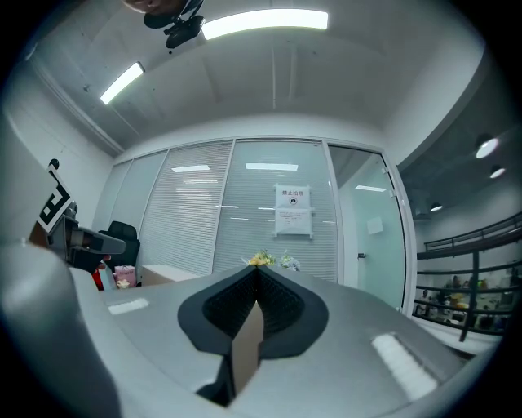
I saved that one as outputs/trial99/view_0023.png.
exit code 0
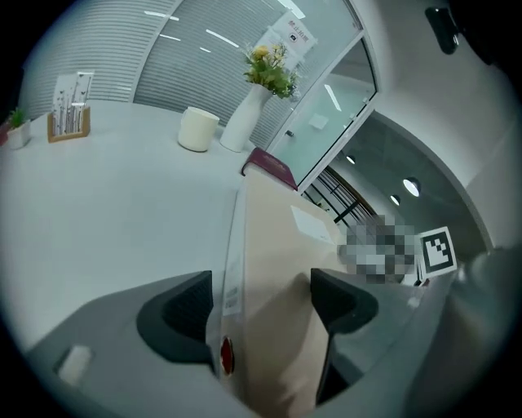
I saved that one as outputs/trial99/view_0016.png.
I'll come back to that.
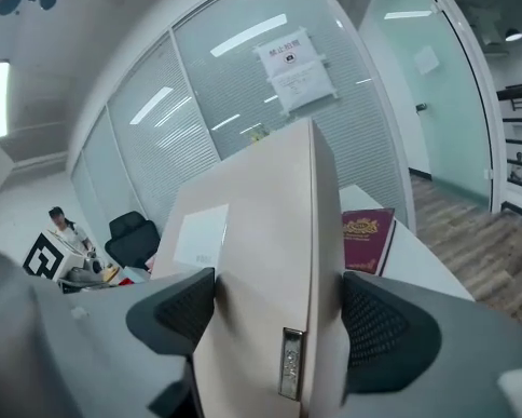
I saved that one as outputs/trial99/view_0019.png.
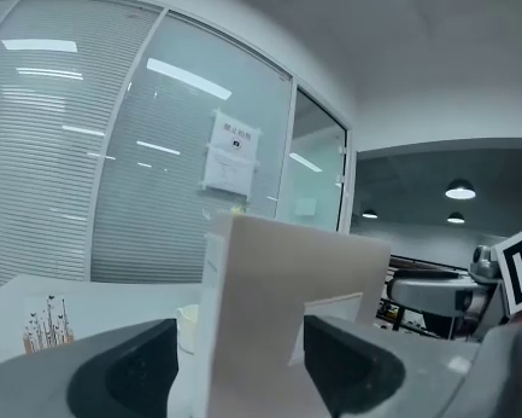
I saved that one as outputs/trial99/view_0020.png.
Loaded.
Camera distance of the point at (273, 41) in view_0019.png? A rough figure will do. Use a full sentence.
The estimated depth of the point at (273, 41) in view_0019.png from the camera is 0.7 metres.
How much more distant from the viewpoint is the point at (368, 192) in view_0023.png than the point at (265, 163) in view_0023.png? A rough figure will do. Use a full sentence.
The depth gap between the point at (265, 163) in view_0023.png and the farther point at (368, 192) in view_0023.png is 0.2 metres.
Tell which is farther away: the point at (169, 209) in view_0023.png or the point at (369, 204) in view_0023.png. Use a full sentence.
Checking the point at (169, 209) in view_0023.png against the point at (369, 204) in view_0023.png, the farther from the camera turns out to be the point at (369, 204) in view_0023.png.
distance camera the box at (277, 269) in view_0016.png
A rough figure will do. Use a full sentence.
Seen from the camera, the box at (277, 269) in view_0016.png lies at a depth of 0.1 metres.
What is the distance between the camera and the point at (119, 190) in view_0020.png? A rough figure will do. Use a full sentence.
The camera's distance to the point at (119, 190) in view_0020.png comes out to 0.7 metres.
